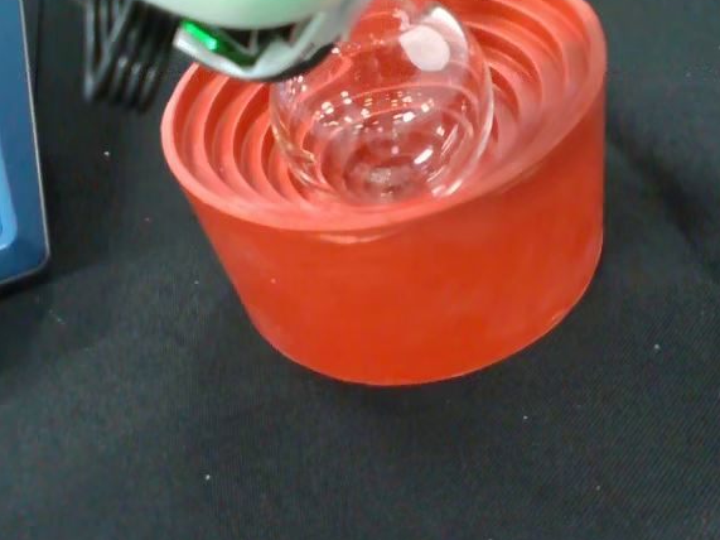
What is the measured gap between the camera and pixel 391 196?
0.167 meters

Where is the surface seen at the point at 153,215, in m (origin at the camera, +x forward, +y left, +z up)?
(0.227, 0.061, 0.016)

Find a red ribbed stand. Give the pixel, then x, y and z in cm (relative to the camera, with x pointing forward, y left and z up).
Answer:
(399, 278), at (14.2, -0.7, -0.2)

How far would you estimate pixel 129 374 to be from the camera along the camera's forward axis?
0.613 feet

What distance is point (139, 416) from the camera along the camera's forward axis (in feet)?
0.581

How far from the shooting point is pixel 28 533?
0.533 feet

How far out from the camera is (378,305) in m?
0.148

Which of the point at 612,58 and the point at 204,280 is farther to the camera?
the point at 612,58

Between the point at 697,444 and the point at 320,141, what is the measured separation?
0.312 ft

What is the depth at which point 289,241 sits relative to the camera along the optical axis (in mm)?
140

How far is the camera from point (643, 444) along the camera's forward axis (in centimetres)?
14.7

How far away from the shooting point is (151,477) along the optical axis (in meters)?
0.165

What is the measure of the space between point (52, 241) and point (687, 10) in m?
0.205

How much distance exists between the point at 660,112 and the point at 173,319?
141 millimetres

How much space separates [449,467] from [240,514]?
0.140 feet

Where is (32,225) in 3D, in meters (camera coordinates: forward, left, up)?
(0.206, 0.087, 0.012)

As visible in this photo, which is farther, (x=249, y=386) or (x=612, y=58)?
(x=612, y=58)

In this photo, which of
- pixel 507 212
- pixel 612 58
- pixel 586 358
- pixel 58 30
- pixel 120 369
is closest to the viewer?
pixel 507 212

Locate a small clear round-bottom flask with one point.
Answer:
(386, 126)
